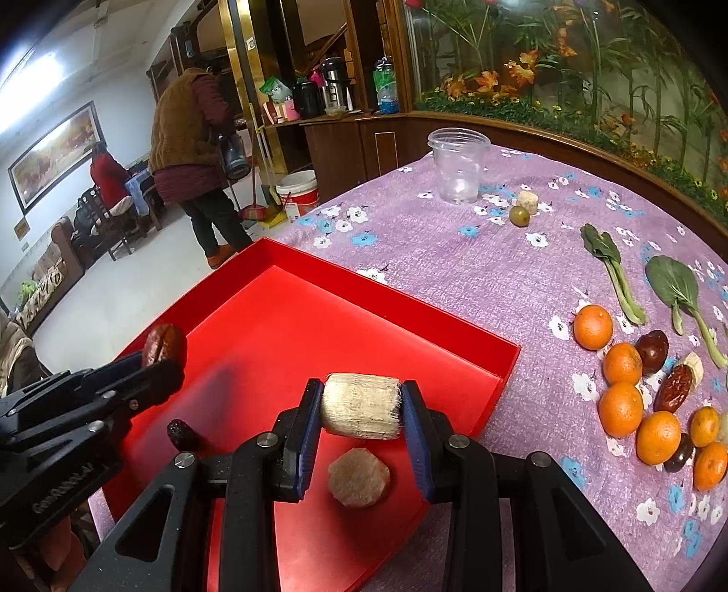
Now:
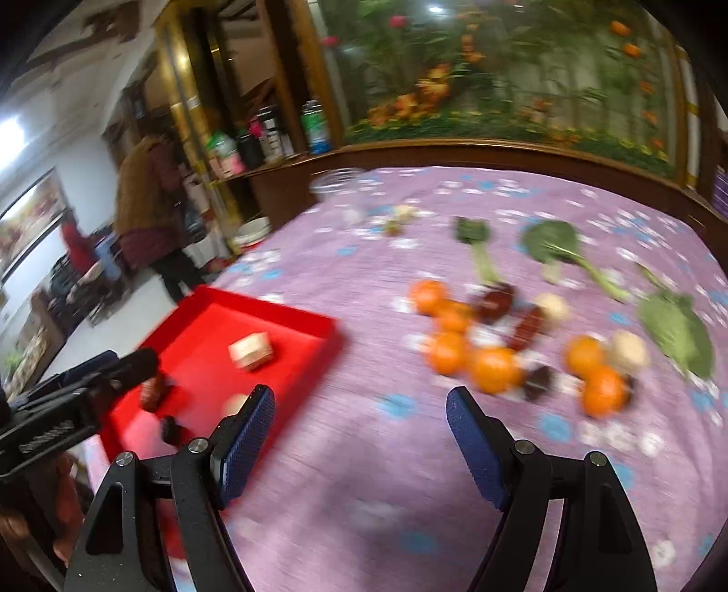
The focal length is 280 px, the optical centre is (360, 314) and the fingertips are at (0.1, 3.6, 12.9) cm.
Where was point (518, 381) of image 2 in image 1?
[672, 454]
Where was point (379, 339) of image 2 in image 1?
[541, 373]
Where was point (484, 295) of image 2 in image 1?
[642, 338]
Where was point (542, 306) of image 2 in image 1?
[690, 367]
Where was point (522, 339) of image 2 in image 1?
[674, 402]
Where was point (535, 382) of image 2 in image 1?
[681, 455]
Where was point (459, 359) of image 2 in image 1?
[638, 422]
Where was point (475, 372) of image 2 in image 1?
[643, 440]
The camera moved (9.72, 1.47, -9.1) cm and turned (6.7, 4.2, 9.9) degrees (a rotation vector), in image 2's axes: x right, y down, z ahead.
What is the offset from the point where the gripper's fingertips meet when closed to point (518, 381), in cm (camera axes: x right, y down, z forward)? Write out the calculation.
Match in image 1: (672, 454)
Lens distortion: too large to triangulate
Estimated depth ~ 16.7 cm
Right of the camera ~ 10.9 cm
Down from the camera ~ 4.6 cm
From the fingertips = (right, down, depth) - fingertips = (10.9, 4.6, 16.7) - (0.1, 3.6, 12.9) = (10.8, 1.0, 3.8) cm
Would the fingertips close on that exact spot? no
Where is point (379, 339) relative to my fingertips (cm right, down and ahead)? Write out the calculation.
Match in image 1: (541, 373)
Lens distortion: too large to triangulate
Estimated depth ~ 24.9 cm
Right of the camera = (x - centre x) * depth / focal length = (379 - 360) * 24.9 / 280 = 1.7 cm
Down from the camera = (y - centre y) * depth / focal length = (339 - 314) * 24.9 / 280 = 2.2 cm
From the fingertips = (right, down, depth) - fingertips = (1.7, 2.2, 24.9) - (0.1, 3.6, 12.9) = (1.6, -1.4, 12.0) cm
Would the fingertips close on that exact spot? no
